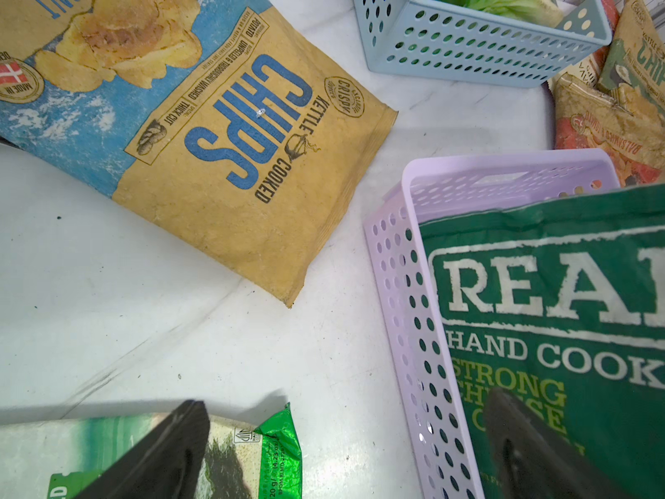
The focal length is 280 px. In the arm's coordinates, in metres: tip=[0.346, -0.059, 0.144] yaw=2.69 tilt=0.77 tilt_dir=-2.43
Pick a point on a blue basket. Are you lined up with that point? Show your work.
Blue basket: at (431, 38)
Going straight down, the gripper lands at: (268, 360)
Gap right in the picture: about 0.128 m
Gap up in the picture: about 0.264 m
Picture right, in the arm's axes = (cos(yaw), sin(yaw)) = (cos(2.69), sin(2.69)) = (-0.900, 0.436)
Picture up, in the arm's axes = (-sin(yaw), cos(yaw)) = (-0.436, -0.900)
Move = gap right * picture right + gap up * picture up = 0.128 * (-0.900, 0.436) + 0.264 * (-0.436, -0.900) = (-0.230, -0.182) m
Goal = tip + move = (0.346, -0.059) + (-0.230, -0.182) = (0.116, -0.241) m
Length of the move = sqrt((-0.230)^2 + (-0.182)^2) = 0.293 m
Lined up (within 0.02 m)? 0.293 >= 0.02, so no
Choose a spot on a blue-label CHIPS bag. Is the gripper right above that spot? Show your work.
Blue-label CHIPS bag: at (179, 101)
Going straight down, the gripper lands at: (268, 360)
Gap right in the picture: about -0.075 m
Gap up in the picture: about 0.169 m
Picture right, in the arm's axes = (cos(yaw), sin(yaw)) = (cos(2.69), sin(2.69)) = (-0.900, 0.436)
Picture up, in the arm's axes = (-sin(yaw), cos(yaw)) = (-0.436, -0.900)
Move = gap right * picture right + gap up * picture up = -0.075 * (-0.900, 0.436) + 0.169 * (-0.436, -0.900) = (-0.006, -0.185) m
Goal = tip + move = (0.346, -0.059) + (-0.006, -0.185) = (0.340, -0.244) m
Length of the move = sqrt((-0.006)^2 + (-0.185)^2) = 0.185 m
Lined up (within 0.02 m)? 0.185 >= 0.02, so no
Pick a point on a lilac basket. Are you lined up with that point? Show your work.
Lilac basket: at (428, 188)
Going straight down, the gripper lands at: (268, 360)
Gap right in the picture: about 0.105 m
Gap up in the picture: about 0.119 m
Picture right, in the arm's axes = (cos(yaw), sin(yaw)) = (cos(2.69), sin(2.69)) = (-0.900, 0.436)
Picture up, in the arm's axes = (-sin(yaw), cos(yaw)) = (-0.436, -0.900)
Move = gap right * picture right + gap up * picture up = 0.105 * (-0.900, 0.436) + 0.119 * (-0.436, -0.900) = (-0.146, -0.061) m
Goal = tip + move = (0.346, -0.059) + (-0.146, -0.061) = (0.200, -0.120) m
Length of the move = sqrt((-0.146)^2 + (-0.061)^2) = 0.158 m
Lined up (within 0.02 m)? 0.158 >= 0.02, so no
